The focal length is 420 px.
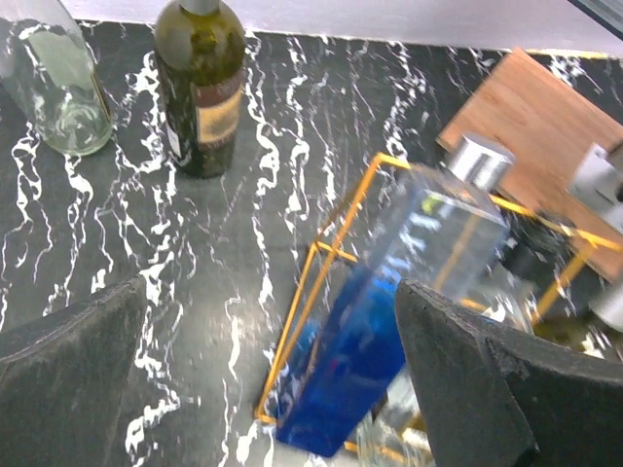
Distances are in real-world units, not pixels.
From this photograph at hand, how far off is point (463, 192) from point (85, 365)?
226mm

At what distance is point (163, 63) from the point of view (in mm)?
323

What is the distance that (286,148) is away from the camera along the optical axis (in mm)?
524

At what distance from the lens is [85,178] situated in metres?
0.455

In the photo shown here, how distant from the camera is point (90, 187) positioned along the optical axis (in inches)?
17.84

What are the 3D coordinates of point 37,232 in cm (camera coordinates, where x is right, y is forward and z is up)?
(-29.4, 42.5, 0.2)

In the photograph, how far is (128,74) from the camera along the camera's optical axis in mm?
508

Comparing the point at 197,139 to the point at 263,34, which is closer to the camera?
the point at 197,139

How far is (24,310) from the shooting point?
399mm

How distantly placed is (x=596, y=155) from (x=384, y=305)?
19.44 inches

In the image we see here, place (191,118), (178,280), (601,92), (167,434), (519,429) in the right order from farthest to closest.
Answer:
(601,92), (178,280), (167,434), (191,118), (519,429)

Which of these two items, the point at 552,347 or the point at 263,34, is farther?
the point at 263,34

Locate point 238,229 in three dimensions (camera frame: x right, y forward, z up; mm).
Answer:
(-85, 477, 5)

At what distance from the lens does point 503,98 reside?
61.2 cm

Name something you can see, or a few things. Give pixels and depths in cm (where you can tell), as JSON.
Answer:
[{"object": "clear bottle", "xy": [56, 82]}, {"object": "dark wine bottle", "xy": [202, 88], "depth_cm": 33.2}]

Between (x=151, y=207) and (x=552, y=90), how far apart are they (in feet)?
1.915

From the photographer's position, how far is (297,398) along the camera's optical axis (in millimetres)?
358

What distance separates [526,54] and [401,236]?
1.756 feet
